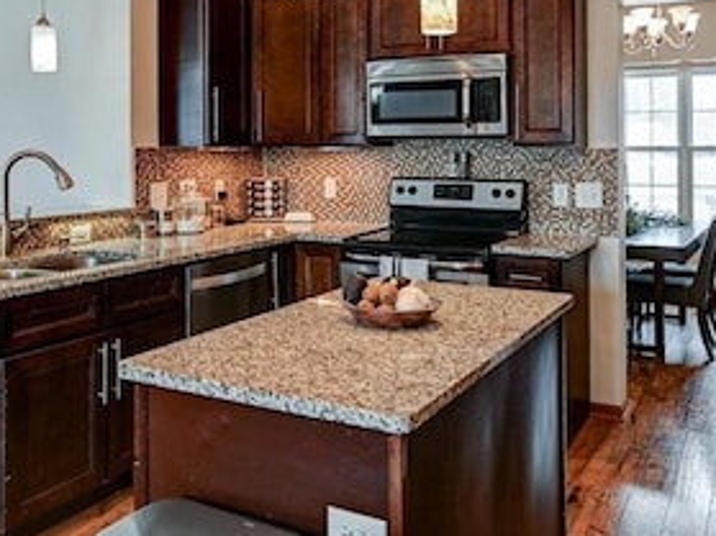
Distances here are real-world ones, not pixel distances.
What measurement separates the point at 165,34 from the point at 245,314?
5.23 ft

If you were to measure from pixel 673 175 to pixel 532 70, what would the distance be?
513cm

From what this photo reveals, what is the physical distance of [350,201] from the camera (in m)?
5.35

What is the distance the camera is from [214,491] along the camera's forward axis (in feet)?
5.73

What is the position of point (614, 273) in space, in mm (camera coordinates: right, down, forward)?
(1344, 33, 4682)

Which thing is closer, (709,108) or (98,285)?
(98,285)

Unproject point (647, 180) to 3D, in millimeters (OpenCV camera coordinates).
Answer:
(2961, -881, 9190)

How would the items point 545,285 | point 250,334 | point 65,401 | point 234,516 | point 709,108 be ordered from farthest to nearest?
point 709,108 > point 545,285 > point 65,401 > point 250,334 > point 234,516

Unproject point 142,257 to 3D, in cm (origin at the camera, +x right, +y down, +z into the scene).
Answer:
(-91, -4, 363)

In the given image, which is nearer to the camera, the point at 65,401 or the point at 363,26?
the point at 65,401

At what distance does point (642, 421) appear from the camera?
4704mm

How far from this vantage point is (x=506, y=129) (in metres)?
4.50

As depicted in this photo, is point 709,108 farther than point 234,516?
Yes

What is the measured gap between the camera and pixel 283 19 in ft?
16.2

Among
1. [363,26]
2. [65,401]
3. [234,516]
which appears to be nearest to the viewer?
[234,516]

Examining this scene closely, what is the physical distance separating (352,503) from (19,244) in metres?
2.58

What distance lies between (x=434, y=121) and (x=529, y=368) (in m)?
2.52

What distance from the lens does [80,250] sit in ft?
12.7

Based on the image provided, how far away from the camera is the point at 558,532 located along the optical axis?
2712 millimetres

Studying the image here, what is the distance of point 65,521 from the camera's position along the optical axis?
3208 mm

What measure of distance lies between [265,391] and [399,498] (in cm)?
32

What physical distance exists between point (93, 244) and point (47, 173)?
108 centimetres

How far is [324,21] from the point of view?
16.2ft
